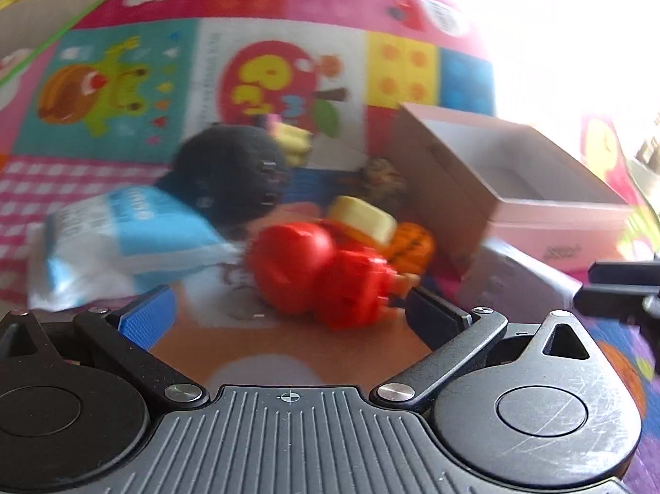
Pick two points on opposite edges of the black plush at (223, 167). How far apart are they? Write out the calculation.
Real size ≈ 8.0 cm
Edges: (185, 140), (276, 206)
Size in pixels = √((276 − 185)² + (206 − 140)²) = 112 px
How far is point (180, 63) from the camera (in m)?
0.379
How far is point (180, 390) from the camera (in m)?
0.062
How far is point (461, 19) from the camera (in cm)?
43.9
